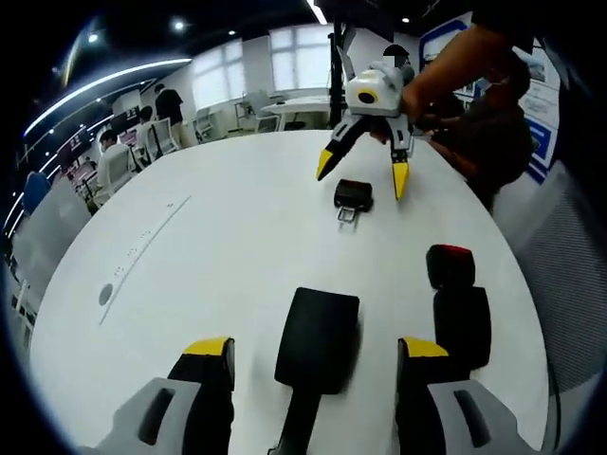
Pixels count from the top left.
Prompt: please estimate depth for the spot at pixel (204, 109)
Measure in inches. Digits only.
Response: 122.2

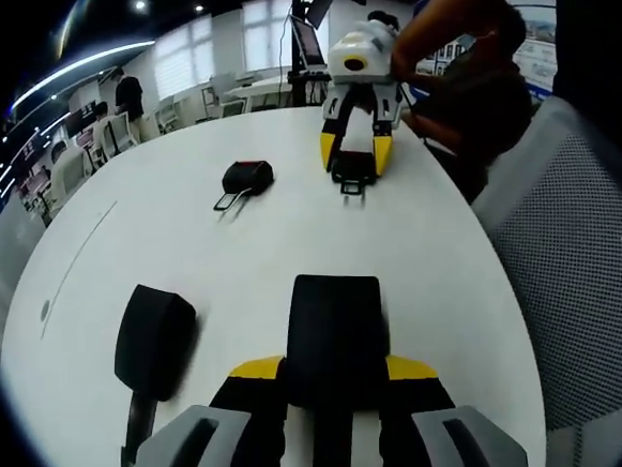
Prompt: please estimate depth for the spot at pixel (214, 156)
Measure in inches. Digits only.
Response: 14.1

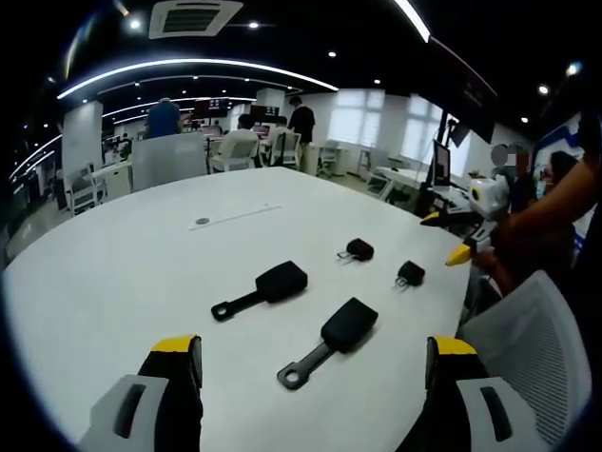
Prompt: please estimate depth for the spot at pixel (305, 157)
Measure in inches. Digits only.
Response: 144.7

